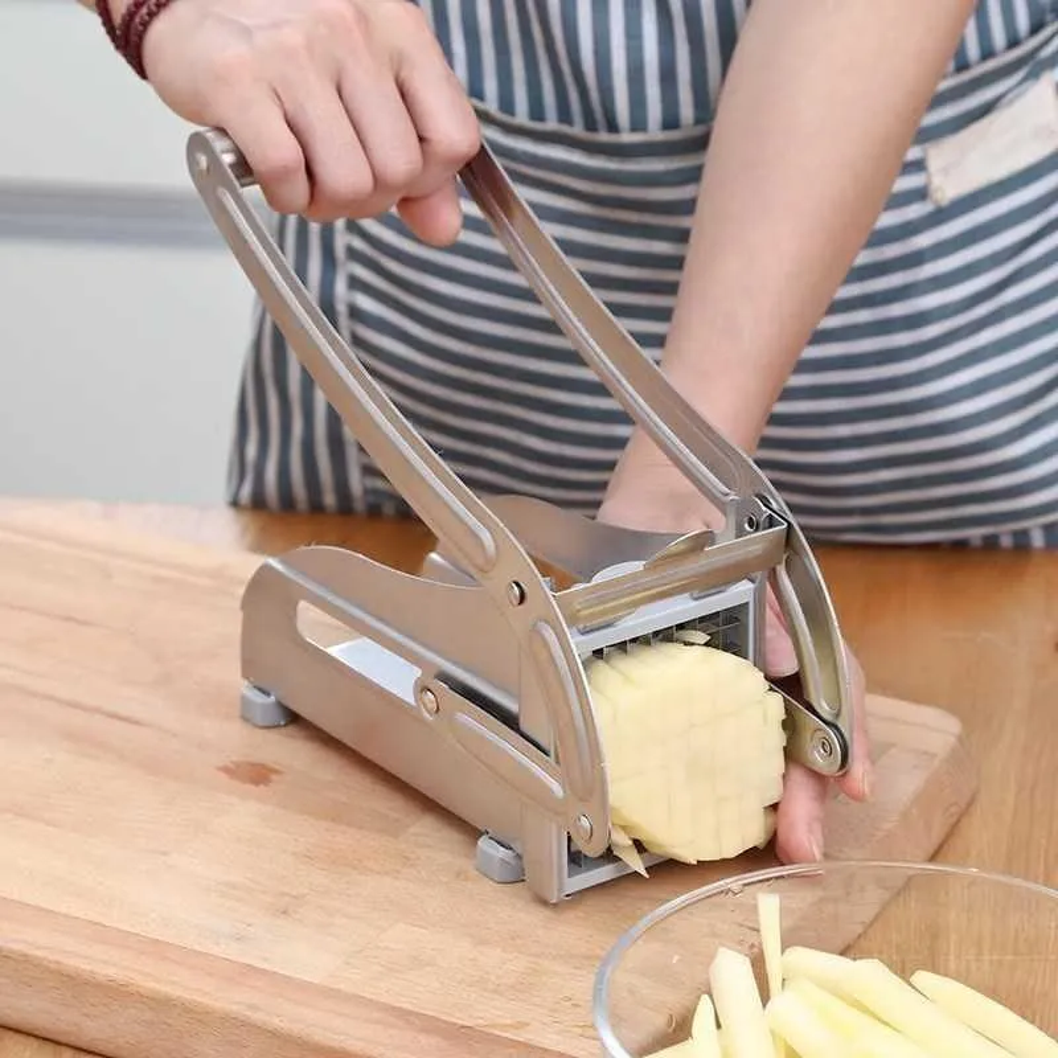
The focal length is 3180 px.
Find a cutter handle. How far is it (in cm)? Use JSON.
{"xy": [421, 484], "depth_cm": 93.7}
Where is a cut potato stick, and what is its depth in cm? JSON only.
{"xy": [771, 940], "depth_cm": 85.3}
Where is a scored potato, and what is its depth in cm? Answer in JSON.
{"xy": [688, 751], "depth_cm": 93.2}
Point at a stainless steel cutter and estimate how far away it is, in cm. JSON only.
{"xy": [489, 591], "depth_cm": 92.9}
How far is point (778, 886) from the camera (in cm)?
86.6
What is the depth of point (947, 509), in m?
1.259
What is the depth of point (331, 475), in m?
1.313
